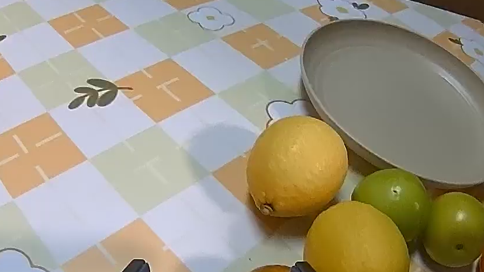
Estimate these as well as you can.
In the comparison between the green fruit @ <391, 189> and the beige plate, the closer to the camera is the green fruit.
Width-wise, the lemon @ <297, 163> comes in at 5.7 centimetres.
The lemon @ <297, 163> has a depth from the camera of 23.2 centimetres.
